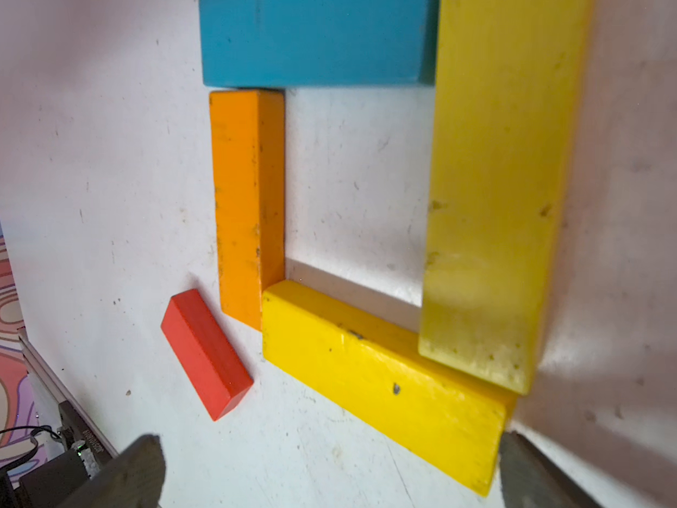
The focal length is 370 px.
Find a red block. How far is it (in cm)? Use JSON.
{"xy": [215, 370], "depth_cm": 18.1}
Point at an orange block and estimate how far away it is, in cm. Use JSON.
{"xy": [248, 123], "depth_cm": 13.3}
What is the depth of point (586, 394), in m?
0.096
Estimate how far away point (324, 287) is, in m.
0.144
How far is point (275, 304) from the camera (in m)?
0.142
